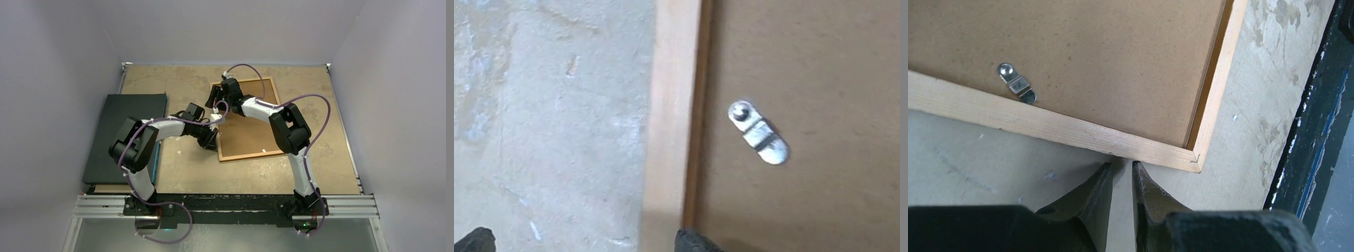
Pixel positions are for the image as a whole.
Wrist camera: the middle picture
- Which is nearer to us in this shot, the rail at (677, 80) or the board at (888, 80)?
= board
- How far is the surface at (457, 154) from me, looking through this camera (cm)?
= 22.1
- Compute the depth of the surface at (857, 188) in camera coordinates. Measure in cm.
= 15.1
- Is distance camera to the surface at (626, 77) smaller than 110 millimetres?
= No
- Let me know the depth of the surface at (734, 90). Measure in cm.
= 16.7
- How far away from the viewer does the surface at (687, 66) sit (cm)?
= 17.0
